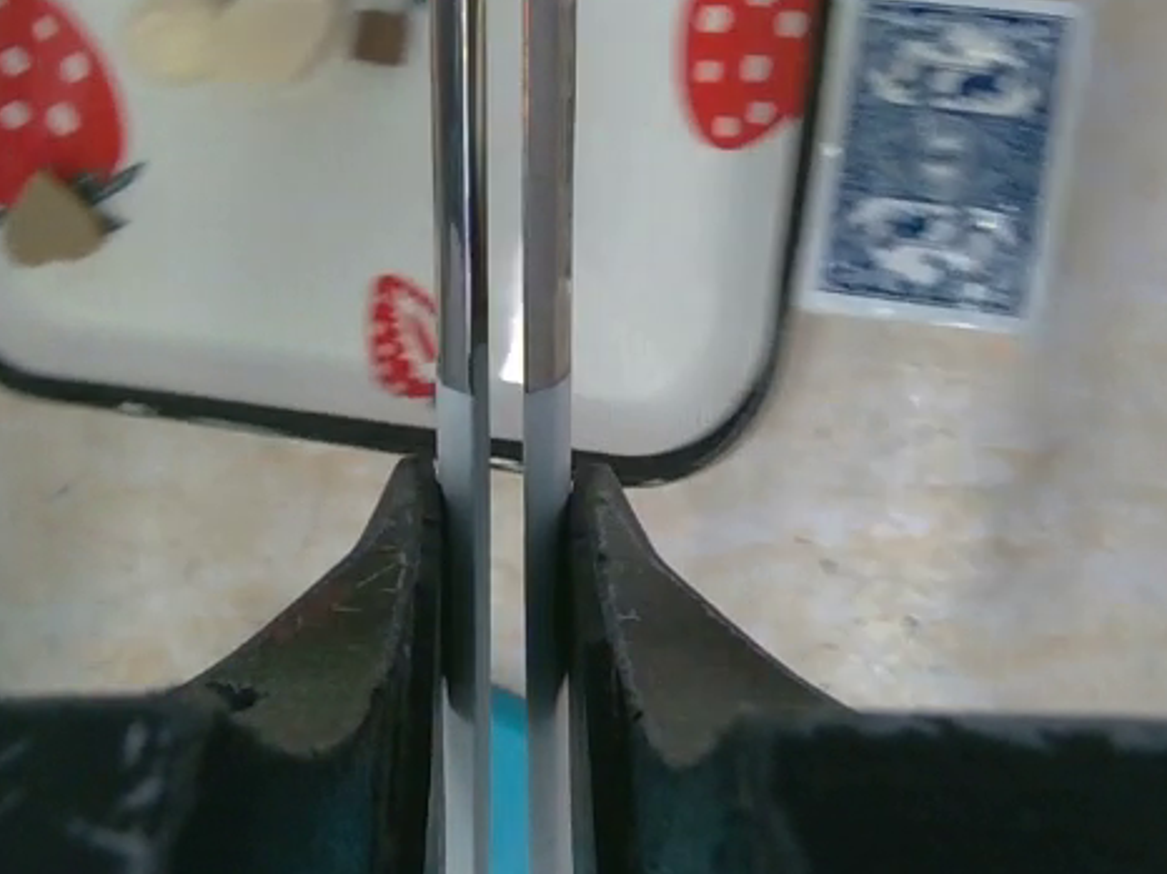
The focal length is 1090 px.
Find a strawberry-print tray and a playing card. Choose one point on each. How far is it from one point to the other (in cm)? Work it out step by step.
Strawberry-print tray: at (241, 316), depth ≈ 33.8 cm
Playing card: at (950, 96), depth ≈ 28.9 cm
Gap in the image plane ≈ 21.1 cm
Depth gap = 33.8 - 28.9 = 4.9 cm
Total distance = sqrt(gap in the image plane^2 + depth gap^2) = sqrt(21.1^2 + 4.9^2) = 21.7 cm
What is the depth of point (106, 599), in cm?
35.7
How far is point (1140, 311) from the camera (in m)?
0.30
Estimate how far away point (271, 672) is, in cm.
7.7
